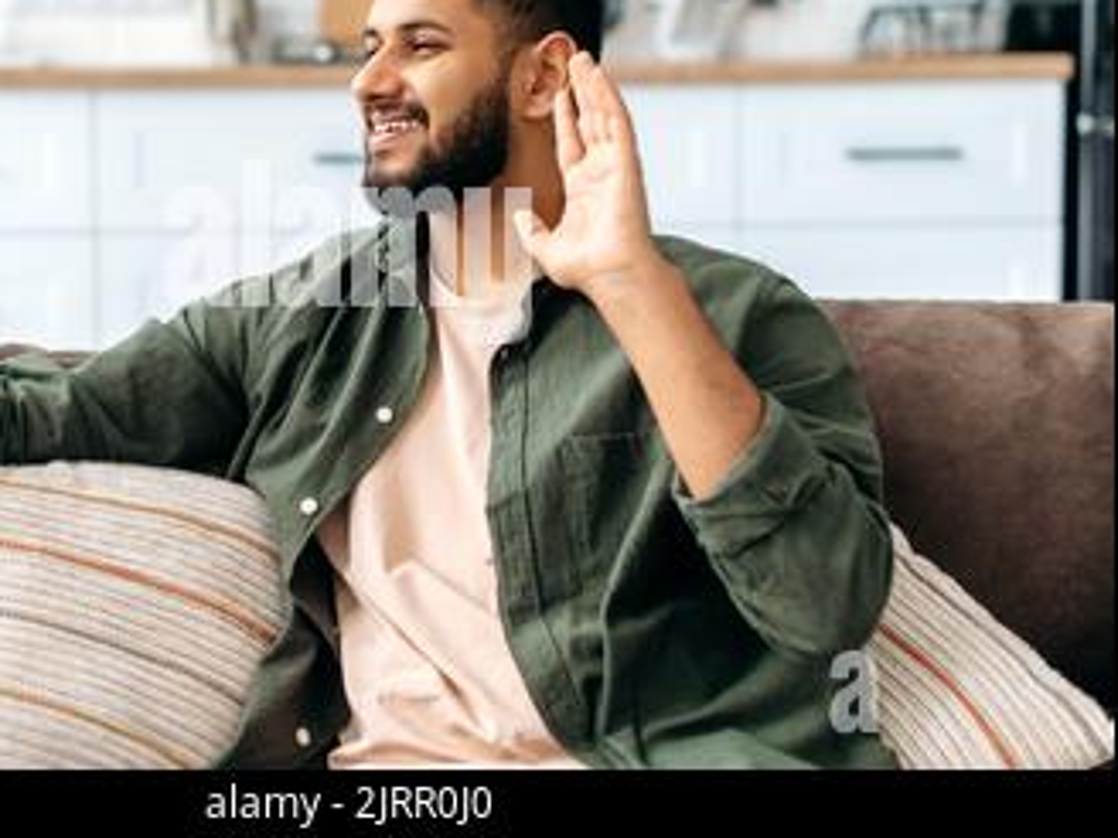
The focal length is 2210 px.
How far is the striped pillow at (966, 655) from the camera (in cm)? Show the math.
Endpoints: (893, 564), (1113, 757)
True size ≈ 19.2 cm
Apparent size = √((1113 − 893)² + (757 − 564)²) = 293 px
Depth = focal length × true size / apparent size = 2210 × 19.2 / 293 = 144.8 cm
